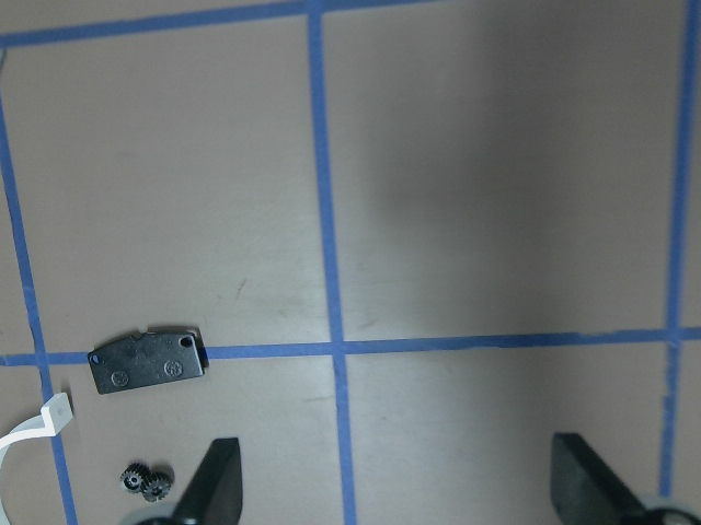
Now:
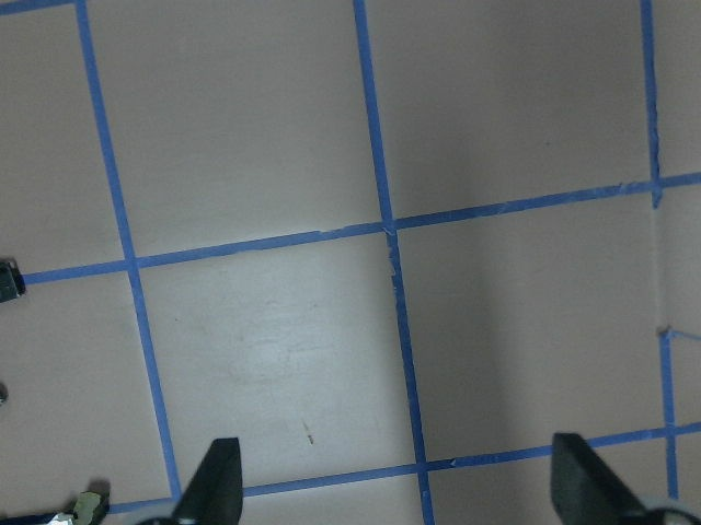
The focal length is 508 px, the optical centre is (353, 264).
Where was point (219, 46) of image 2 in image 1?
[488, 91]
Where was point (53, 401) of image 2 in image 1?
hidden
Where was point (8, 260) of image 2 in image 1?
[192, 329]
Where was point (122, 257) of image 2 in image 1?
[327, 339]
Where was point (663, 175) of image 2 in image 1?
out of view
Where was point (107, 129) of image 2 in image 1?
[331, 184]
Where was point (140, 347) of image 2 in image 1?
[336, 444]
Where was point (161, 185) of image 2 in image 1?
[388, 258]
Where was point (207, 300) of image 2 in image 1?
[425, 399]
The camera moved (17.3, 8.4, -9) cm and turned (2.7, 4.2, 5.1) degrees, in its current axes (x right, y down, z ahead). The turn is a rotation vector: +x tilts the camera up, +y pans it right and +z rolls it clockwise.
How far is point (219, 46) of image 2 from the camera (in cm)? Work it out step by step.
Match in image 1: (488, 91)
Lens distortion: small
With the camera's turn undone = (488, 91) rotated by (-2.7, -4.2, -5.1) degrees = (433, 110)
Shift in x = 433 - 219 = 214 px
Pixels from centre = 433 - 353 = 80 px
Depth = (focal length * move right - pixels from centre * move ahead) / shift = (508 * 17.3 - 80 * (-9)) / 214 = (8788.4 - (-720)) / 214 = 9508.4 / 214 = 44.4 cm
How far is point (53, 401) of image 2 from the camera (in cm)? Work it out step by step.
Match in image 1: hidden, so can't triangulate
Estimated depth ≈ 48.8 cm
